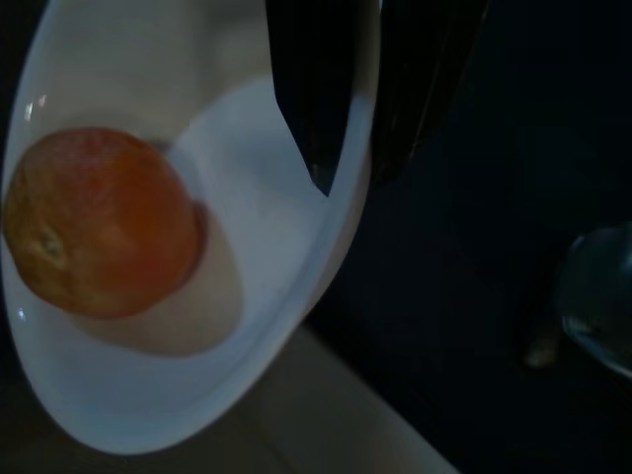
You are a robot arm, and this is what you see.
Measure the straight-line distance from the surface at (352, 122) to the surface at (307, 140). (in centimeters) About 1.0 cm, straight-line.
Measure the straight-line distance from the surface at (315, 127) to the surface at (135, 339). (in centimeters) About 10.7 cm, straight-line.
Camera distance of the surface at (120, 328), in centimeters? Approximately 14.2 cm.
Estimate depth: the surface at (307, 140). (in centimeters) Roughly 7.3 cm from the viewpoint.
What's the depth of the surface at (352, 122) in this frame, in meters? It's 0.066 m away.
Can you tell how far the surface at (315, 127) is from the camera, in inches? About 2.8 in.
